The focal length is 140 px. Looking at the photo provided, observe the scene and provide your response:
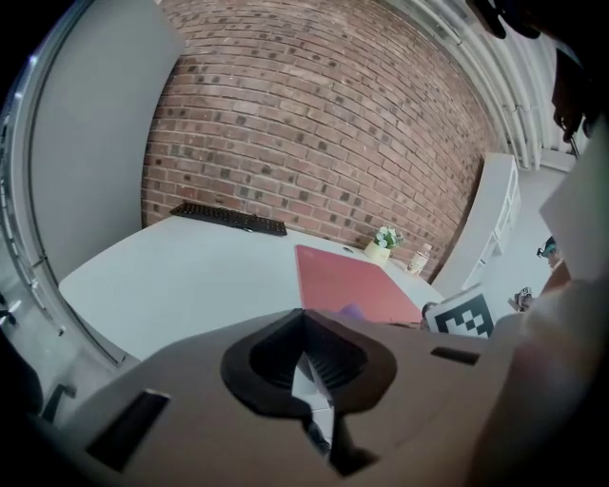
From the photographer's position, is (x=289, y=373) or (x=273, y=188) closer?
(x=289, y=373)

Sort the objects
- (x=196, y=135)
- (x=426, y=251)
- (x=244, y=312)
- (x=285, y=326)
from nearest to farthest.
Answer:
(x=285, y=326), (x=244, y=312), (x=196, y=135), (x=426, y=251)

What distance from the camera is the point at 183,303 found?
0.179m

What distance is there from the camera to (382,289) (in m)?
0.421

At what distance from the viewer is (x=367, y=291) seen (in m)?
0.386

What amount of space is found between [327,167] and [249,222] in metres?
0.411

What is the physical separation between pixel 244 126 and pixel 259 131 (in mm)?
70

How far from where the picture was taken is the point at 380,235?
61.3 centimetres

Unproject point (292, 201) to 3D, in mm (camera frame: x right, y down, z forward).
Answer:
(-47, -182, 640)

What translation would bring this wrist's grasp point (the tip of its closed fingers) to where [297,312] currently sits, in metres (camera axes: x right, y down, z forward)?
(-0.012, 0.000, -0.010)

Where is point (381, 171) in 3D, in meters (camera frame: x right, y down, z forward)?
(0.395, -0.351, 0.633)

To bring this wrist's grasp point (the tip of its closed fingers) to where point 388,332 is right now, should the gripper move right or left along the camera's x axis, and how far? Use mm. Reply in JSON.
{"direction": "right", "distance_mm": 41}

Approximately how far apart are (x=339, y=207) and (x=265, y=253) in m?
0.446

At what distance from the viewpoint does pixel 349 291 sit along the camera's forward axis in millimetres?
363

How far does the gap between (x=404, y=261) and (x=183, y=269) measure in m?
1.195

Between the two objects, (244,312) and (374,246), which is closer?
(244,312)

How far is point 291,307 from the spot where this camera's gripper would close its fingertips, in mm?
168

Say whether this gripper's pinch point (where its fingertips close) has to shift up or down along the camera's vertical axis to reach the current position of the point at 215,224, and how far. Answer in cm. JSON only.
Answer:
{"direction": "up", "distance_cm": 11.0}

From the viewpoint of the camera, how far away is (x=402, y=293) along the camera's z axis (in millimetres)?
436

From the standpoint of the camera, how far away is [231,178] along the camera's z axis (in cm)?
55.7

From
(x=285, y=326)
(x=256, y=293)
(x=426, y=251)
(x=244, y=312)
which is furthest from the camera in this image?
(x=426, y=251)

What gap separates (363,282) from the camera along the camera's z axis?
0.427 meters

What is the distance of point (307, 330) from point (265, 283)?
0.711 ft

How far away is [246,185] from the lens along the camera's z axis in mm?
579

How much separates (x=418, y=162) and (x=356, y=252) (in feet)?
2.116

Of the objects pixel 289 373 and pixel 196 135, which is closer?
pixel 289 373

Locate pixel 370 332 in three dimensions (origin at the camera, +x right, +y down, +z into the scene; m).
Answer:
(0.038, 0.052, 0.069)
